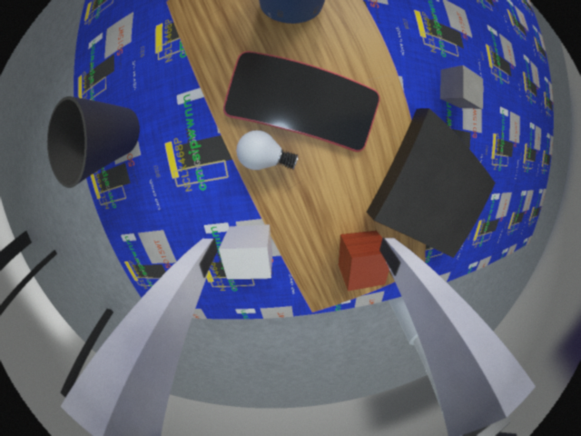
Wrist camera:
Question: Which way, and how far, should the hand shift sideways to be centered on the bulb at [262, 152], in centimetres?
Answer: Should be 2.9 centimetres to the left.

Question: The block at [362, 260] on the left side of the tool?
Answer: Nope

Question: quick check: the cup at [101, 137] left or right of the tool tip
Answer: Left, judging by the image.

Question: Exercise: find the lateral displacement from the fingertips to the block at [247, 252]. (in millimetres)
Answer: Approximately 48 millimetres to the left.

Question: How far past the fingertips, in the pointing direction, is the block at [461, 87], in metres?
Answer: Looks like 0.083 metres.

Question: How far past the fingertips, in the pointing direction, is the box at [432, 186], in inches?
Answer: Something like 3.6 inches.

